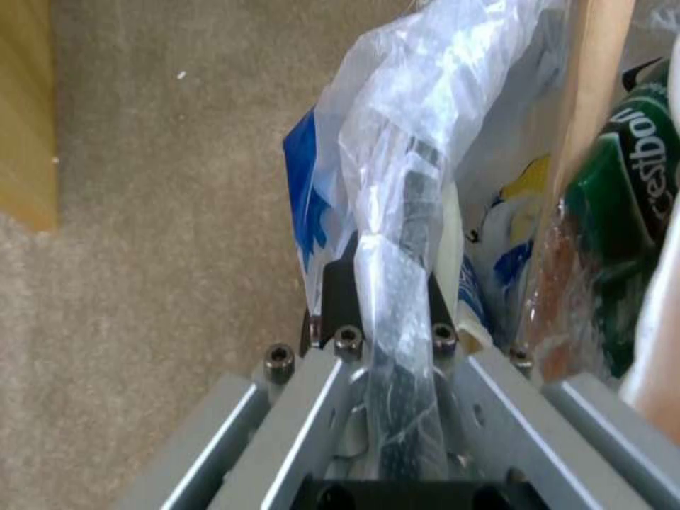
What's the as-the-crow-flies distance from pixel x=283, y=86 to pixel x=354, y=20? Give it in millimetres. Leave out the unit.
150
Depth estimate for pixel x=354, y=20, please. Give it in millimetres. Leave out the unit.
540
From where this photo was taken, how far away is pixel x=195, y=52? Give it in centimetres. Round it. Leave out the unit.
48
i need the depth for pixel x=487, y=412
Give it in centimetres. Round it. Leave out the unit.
8
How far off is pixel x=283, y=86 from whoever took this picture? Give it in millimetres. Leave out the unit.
489
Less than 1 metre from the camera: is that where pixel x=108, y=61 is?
yes
